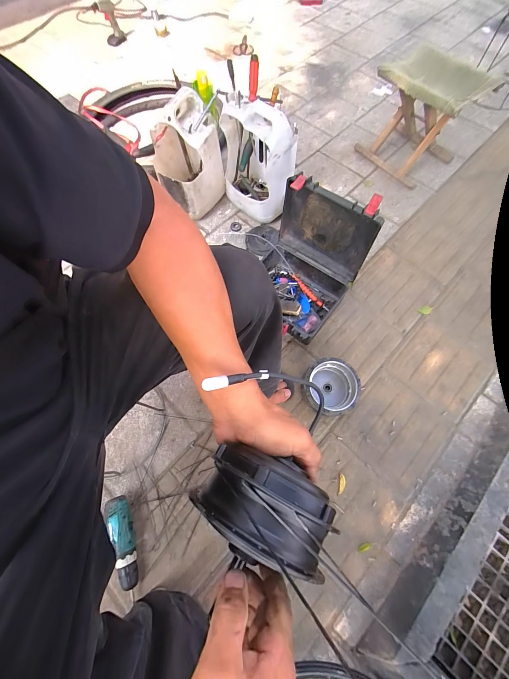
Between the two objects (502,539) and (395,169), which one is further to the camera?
(395,169)

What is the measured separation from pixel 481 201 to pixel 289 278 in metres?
0.805

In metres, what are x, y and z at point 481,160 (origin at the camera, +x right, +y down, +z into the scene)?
(0.902, -0.710, 1.096)

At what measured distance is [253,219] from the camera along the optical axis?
1.054 m

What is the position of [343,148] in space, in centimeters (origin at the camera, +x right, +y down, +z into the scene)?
(37.6, -79.9, 117.8)

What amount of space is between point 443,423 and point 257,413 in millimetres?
711

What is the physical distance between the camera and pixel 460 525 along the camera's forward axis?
2.125 ft

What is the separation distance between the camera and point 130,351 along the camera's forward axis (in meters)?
0.389

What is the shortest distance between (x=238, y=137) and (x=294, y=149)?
0.196 meters

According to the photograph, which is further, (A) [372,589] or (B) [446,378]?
(B) [446,378]

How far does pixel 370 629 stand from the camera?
2.020ft

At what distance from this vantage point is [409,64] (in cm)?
91.6

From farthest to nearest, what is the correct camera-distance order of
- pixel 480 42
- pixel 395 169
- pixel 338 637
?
pixel 480 42, pixel 395 169, pixel 338 637

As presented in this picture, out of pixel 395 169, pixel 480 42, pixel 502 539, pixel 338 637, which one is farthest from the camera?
pixel 480 42

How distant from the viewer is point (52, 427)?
0.983 feet

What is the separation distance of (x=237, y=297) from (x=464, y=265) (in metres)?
0.961

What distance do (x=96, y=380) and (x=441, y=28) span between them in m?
2.267

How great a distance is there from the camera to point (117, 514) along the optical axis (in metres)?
0.693

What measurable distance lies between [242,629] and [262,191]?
45.37 inches

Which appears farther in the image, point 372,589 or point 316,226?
point 316,226

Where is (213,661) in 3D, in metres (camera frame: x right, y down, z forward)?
(-0.029, 0.232, 0.214)

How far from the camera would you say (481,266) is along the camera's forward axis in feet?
3.132

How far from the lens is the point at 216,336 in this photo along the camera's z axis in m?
0.311
